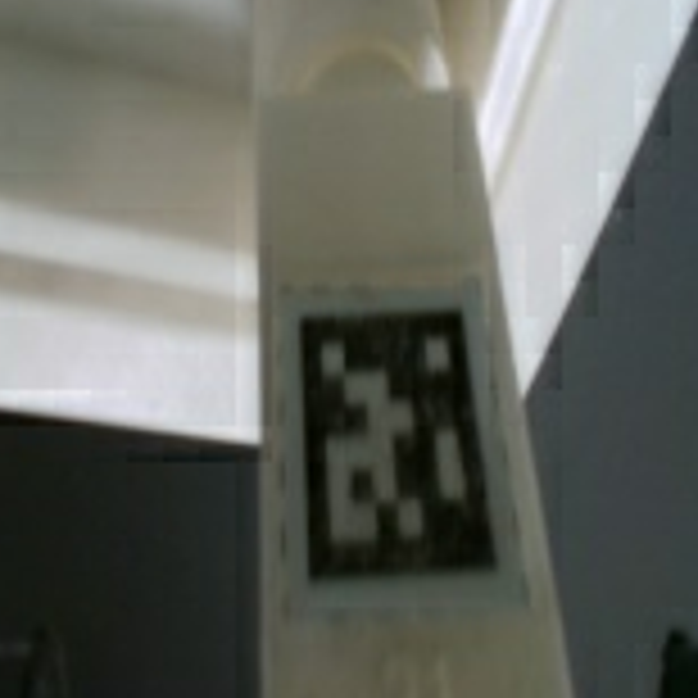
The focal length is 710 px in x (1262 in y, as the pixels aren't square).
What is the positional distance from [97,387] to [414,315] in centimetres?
7.9

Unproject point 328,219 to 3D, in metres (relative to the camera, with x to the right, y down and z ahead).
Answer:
(-0.003, -0.009, 0.091)

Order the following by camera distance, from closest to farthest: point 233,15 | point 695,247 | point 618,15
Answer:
point 618,15 → point 233,15 → point 695,247

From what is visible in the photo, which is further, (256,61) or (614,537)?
(614,537)

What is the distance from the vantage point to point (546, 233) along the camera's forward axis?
5.28 inches

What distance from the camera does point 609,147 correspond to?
0.126 metres

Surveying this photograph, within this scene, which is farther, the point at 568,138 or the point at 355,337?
the point at 568,138

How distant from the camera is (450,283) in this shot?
89mm

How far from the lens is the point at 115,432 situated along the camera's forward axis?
19.4 cm

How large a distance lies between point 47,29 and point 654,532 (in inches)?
8.04

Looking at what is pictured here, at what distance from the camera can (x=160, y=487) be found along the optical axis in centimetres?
20.7

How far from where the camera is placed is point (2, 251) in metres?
0.123

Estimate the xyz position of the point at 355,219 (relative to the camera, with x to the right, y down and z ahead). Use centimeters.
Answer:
(0.1, -0.9, 9.1)

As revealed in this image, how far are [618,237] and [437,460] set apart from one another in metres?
0.115

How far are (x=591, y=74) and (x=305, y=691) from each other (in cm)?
7.8

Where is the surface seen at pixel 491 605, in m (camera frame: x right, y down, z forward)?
(0.015, 0.015, 0.075)

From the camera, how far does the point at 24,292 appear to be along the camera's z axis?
12.7cm

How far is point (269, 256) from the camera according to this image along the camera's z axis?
0.089 m

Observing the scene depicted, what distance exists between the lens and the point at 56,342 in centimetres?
13.3

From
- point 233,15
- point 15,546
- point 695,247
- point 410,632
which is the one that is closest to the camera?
point 410,632

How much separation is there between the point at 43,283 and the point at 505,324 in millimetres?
84

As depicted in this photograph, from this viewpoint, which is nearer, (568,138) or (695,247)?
(568,138)

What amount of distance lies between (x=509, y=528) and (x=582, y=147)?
61 millimetres
